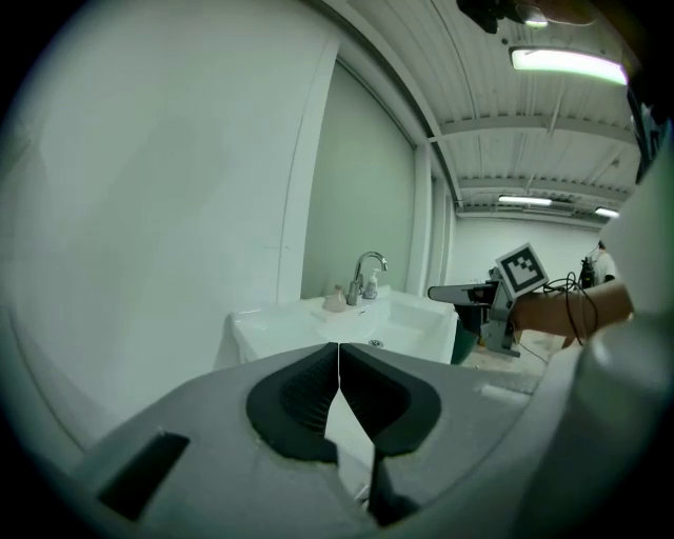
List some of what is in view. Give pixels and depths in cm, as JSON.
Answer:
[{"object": "bottle", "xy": [334, 302], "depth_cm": 64.1}]

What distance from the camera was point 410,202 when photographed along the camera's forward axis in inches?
67.72

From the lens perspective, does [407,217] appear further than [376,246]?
Yes

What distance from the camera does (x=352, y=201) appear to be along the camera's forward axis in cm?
96.7

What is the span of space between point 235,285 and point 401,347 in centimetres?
69.4

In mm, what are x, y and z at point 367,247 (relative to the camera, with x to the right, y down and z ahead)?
(212, -142, 1140)

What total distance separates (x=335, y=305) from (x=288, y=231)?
346 millimetres

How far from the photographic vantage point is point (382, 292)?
3.456ft

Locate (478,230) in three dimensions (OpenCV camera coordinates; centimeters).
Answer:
(407.1, -108.3, 365.2)

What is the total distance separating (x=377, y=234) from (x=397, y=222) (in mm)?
422

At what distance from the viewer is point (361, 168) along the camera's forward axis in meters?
1.00

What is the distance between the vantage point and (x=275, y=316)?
49.1cm

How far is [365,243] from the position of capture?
3.700 feet

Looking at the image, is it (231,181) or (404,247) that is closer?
(231,181)

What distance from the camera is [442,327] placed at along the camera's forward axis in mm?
574

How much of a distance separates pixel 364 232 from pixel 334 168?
18.41 inches

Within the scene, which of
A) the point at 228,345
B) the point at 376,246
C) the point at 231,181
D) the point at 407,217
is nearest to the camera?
the point at 231,181

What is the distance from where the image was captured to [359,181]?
99.6 cm
